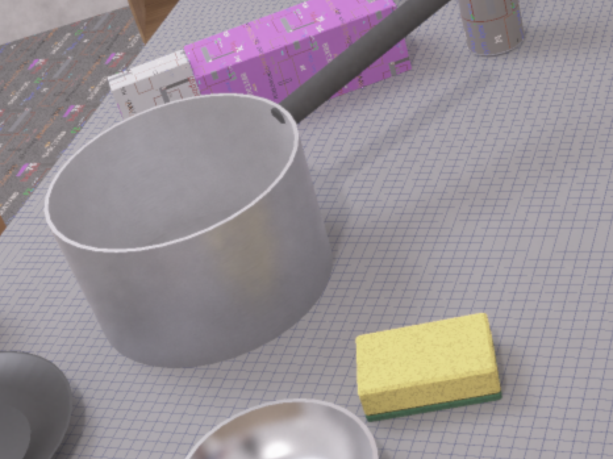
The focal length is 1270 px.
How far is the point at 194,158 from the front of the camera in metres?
1.06

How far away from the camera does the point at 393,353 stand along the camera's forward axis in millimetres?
853

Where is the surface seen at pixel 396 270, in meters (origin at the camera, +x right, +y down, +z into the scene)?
(0.068, 0.031, 0.969)

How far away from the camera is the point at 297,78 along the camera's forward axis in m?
1.18

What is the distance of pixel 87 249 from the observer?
89.0 cm

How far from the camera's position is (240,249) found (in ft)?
2.92

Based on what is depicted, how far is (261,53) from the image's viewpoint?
115.8 cm

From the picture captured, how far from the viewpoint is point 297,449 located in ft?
2.73

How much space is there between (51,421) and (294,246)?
0.710 ft

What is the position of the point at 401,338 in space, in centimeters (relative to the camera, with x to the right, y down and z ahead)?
(6.4, 7.4, 86.3)

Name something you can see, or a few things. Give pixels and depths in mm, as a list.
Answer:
- pot (196,188): 1075 mm

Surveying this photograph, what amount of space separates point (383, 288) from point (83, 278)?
0.732 feet

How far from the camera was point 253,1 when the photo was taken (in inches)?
55.65

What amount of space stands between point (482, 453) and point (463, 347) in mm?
74
